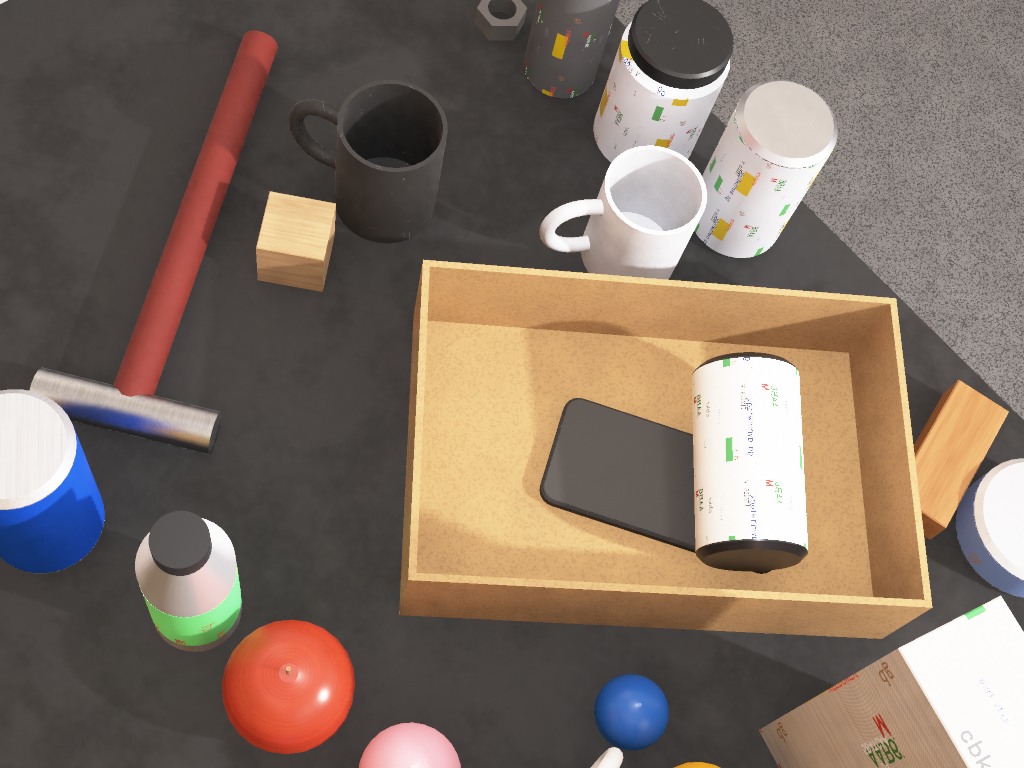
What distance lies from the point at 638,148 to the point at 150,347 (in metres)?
0.33

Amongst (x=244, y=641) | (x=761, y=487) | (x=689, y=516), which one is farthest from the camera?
(x=689, y=516)

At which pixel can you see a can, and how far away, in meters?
(764, 166), 0.844 meters

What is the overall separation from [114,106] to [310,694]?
17.30 inches

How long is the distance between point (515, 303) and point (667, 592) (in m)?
0.21

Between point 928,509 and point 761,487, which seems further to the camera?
point 928,509

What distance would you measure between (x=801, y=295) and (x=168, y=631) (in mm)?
429

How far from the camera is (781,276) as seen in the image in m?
0.94

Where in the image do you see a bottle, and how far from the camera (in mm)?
(190,581), 688 mm

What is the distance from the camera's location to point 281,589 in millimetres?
806

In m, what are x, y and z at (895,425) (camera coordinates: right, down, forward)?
(0.236, 0.026, 0.838)

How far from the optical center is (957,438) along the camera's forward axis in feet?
2.90

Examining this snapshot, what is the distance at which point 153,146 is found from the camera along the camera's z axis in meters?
0.92

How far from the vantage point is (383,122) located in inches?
35.30

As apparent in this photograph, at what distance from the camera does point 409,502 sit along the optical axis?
2.569 feet

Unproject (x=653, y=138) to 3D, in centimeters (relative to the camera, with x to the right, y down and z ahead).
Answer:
(9.5, -16.5, 91.4)

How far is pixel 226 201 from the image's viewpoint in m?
0.91

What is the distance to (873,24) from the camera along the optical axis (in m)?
1.94
